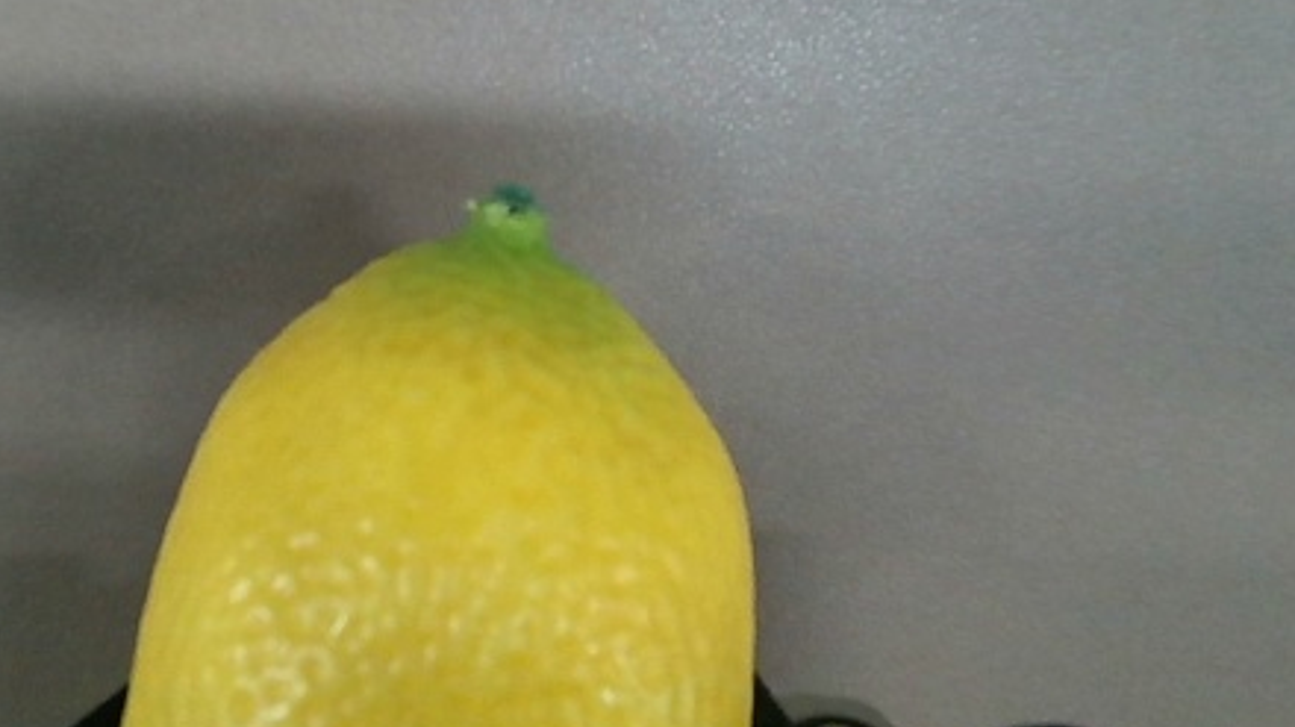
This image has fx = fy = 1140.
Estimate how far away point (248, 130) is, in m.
0.17
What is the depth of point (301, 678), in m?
0.09
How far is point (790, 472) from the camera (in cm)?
17.5
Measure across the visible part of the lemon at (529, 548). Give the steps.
Real size ≈ 5.4 cm
Endpoints: (163, 548), (749, 548)
Size in pixels = 749 - 163 = 586 px
